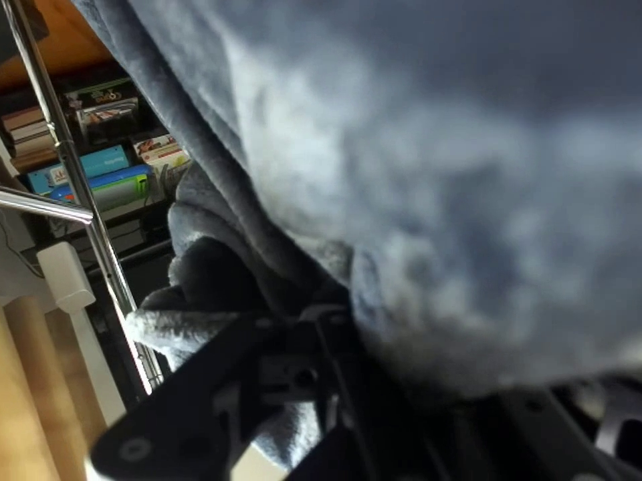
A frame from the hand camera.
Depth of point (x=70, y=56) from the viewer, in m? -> The camera is 1.453 meters from point (x=70, y=56).
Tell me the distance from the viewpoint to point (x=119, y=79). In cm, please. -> The camera is 157.9 centimeters from point (x=119, y=79).
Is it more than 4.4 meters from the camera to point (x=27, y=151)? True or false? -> false
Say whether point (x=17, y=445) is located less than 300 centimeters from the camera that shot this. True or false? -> true
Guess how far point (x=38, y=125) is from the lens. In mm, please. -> About 1850 millimeters.
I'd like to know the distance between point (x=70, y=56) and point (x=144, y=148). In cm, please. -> 34.8 centimeters or so.
